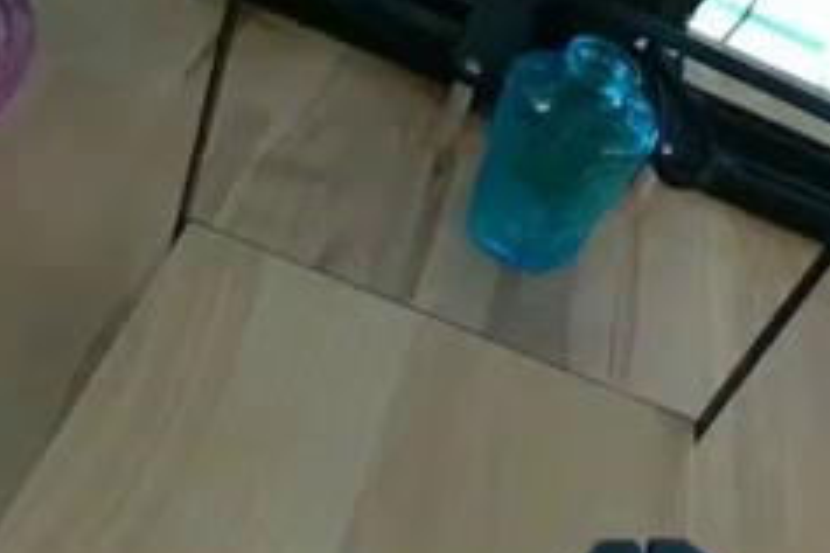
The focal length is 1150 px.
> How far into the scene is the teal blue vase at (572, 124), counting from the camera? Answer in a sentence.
Measured from the camera, the teal blue vase at (572, 124) is 18.7 inches away.
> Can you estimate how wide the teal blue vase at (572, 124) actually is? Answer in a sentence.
The real width of the teal blue vase at (572, 124) is roughly 2.5 inches.
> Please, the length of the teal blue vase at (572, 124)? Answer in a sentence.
Physically, the teal blue vase at (572, 124) is about 4.1 inches in length.
